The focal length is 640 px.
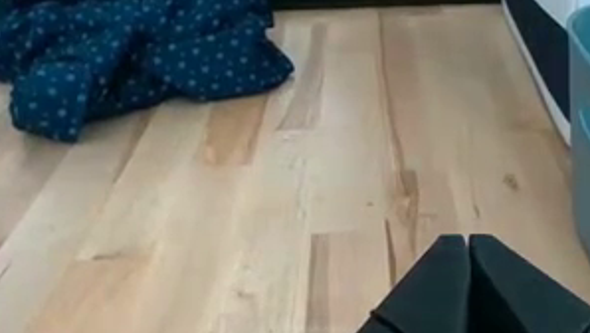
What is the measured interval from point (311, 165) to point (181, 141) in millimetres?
105

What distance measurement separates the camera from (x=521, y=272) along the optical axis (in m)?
0.09

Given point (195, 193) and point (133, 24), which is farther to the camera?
point (133, 24)

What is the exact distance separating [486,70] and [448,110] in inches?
3.27

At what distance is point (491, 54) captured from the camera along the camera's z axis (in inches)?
22.69

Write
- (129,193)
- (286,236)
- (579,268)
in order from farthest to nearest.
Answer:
(129,193) → (286,236) → (579,268)

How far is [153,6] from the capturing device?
536mm

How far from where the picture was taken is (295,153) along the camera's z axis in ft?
1.51

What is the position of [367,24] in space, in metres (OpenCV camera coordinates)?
(0.076, -0.147, 0.667)

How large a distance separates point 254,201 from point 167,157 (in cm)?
8.9

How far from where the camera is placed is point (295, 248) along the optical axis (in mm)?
371

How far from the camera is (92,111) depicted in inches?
19.82

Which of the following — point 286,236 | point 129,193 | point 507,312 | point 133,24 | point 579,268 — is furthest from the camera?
point 133,24

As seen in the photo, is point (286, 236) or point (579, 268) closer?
point (579, 268)

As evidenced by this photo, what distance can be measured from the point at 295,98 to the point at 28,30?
0.714 ft

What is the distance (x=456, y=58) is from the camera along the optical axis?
1.898ft

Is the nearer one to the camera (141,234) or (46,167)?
(141,234)

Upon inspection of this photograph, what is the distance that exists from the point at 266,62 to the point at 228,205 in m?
0.17

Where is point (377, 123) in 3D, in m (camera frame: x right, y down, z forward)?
(0.063, -0.032, 0.485)

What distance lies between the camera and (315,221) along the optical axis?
391mm

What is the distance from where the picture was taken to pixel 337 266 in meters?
0.35

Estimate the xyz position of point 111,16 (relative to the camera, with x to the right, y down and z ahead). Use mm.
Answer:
(-138, -116, 534)

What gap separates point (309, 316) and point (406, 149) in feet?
0.55
